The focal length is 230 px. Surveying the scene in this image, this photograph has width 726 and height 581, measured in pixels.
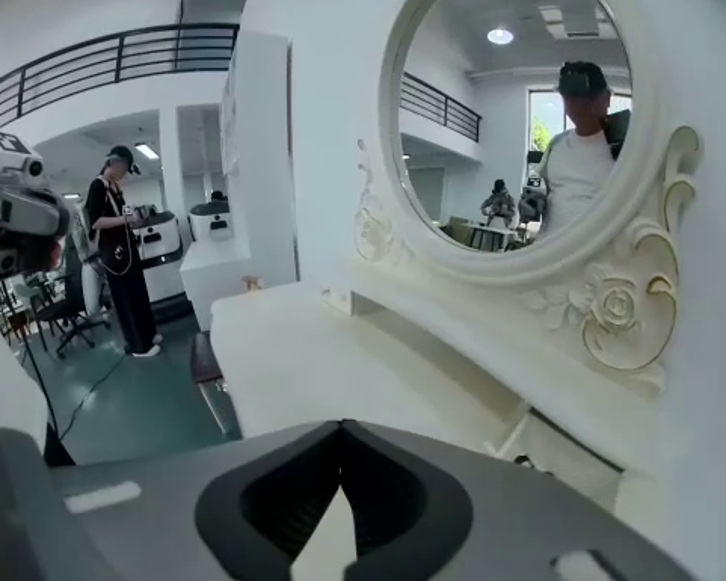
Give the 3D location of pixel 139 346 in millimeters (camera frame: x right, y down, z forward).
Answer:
(-1823, 415, 1340)

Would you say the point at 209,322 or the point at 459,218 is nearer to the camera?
the point at 459,218

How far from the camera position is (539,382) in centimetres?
23.2

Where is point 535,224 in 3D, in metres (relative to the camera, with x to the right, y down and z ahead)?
(0.272, -0.109, 0.316)

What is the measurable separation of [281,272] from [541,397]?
4.080 feet

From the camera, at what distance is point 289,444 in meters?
0.069

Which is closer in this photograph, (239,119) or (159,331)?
(239,119)

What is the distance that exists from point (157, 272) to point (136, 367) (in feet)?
3.113

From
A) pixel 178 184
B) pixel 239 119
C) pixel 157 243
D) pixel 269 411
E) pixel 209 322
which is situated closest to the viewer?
pixel 269 411

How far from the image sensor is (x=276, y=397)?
1.026 ft

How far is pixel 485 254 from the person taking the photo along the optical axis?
37.0cm

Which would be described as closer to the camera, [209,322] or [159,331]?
[209,322]

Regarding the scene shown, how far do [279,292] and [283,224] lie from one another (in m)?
0.618

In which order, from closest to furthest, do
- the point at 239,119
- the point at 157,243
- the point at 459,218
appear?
the point at 459,218 < the point at 239,119 < the point at 157,243

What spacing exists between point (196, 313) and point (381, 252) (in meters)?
1.046

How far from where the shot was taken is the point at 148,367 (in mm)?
1276

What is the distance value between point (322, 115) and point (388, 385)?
0.903 meters

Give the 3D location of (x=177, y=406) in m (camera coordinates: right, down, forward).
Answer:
(-1.133, 0.692, 1.028)

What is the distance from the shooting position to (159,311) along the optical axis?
1.789 m

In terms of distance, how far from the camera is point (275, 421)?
0.272m

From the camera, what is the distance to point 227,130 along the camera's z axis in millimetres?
1242

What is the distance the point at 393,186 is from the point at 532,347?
16.50 inches

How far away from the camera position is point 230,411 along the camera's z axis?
105.6 centimetres
